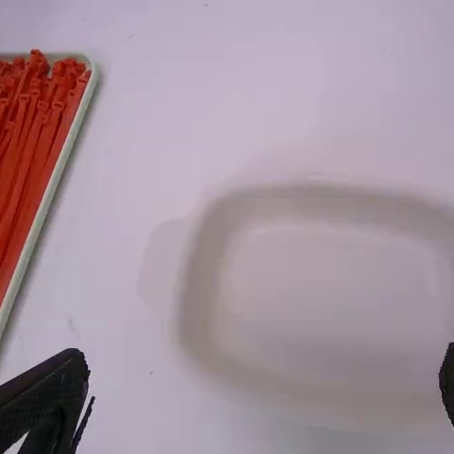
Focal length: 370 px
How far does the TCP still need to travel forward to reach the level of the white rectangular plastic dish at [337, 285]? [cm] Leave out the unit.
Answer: 14.3
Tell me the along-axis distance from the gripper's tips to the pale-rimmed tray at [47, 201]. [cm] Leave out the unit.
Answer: 21.8
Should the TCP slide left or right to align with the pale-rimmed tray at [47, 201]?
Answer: left
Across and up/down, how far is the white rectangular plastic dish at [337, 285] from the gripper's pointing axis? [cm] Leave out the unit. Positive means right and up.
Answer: [4.9, -7.2]
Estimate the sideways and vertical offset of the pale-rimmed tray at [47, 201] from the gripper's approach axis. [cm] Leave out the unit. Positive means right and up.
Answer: [-18.2, -4.0]
